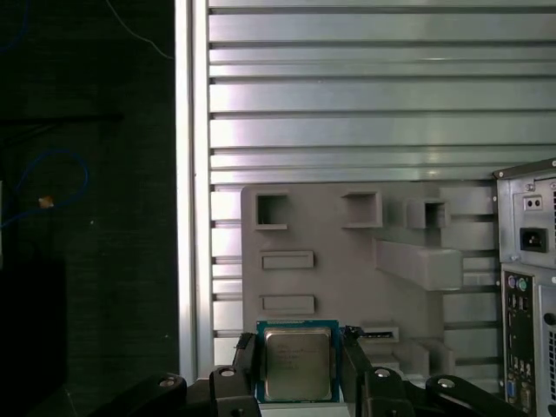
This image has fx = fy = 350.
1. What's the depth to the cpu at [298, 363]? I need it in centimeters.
About 15.3 centimeters from the camera.
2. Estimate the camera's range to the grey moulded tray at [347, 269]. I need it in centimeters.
Roughly 37.3 centimeters.
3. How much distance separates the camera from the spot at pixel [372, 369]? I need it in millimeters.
Approximately 115 millimeters.
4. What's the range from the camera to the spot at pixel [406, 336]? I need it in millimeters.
The spot at pixel [406, 336] sits about 373 millimeters away.
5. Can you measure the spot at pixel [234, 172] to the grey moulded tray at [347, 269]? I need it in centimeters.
It's about 16.4 centimeters.
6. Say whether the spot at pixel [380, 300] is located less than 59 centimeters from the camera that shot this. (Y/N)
Y
